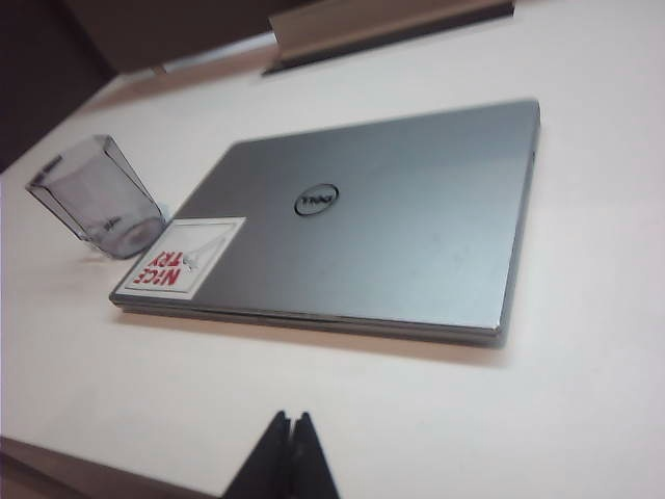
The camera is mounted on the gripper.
How far off are the gripper fingertips from the white sticker located at 179,262?
[a] 33.6 inches [b] 20.9 inches [c] 13.1 inches [d] 8.1 inches
Answer:
c
so is the cup located at 88,186 left of the tool tip or what
[a] No [b] Yes
Answer:
b
how far do I still have to push forward to be even with the Dell logo located at 319,197
[a] 19.5 inches [b] 7.0 inches [c] 11.7 inches [d] 4.2 inches
Answer:
c
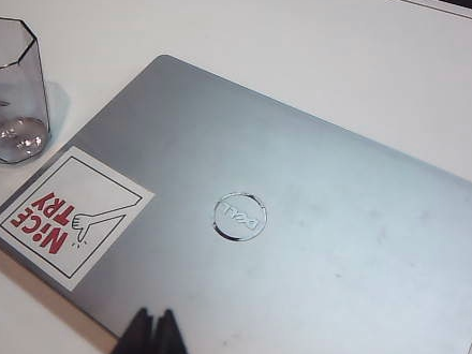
How far off are the gripper fingertips from the laptop located at 323,264?
[a] 20.5 inches [b] 10.0 inches
Answer:
b
so is the white sticker located at 80,205 left of the tool tip or what
[a] Yes [b] No
Answer:
a
how far do I still have to push forward to be even with the white sticker located at 80,205
[a] 9.0 inches [b] 3.2 inches [c] 4.5 inches [d] 6.4 inches
Answer:
a
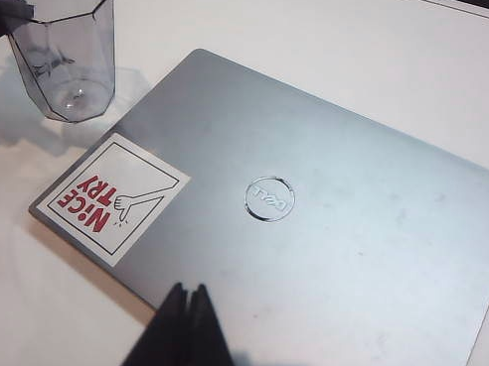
How far off are the gripper fingertips from the laptop located at 345,242?
[a] 10.0 inches [b] 5.6 inches
Answer:
a
so is the white sticker located at 106,202 left of the tool tip or what
[a] Yes [b] No
Answer:
a
how far do I still have to push forward to be even with the white sticker located at 106,202
[a] 8.5 inches [b] 16.1 inches
Answer:
a
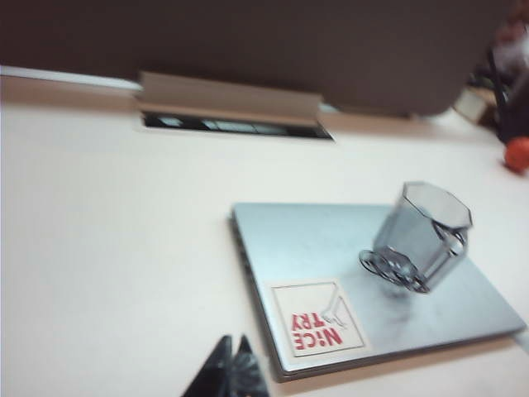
How far off are the gripper fingertips from the cup located at 421,240?
[a] 7.3 inches [b] 13.6 inches
Answer:
b
so is the white sticker located at 320,322 left of the tool tip or what
[a] No [b] Yes
Answer:
a
how far do I still have to push forward to be even with the white sticker located at 320,322
[a] 4.0 inches [b] 8.0 inches
Answer:
b
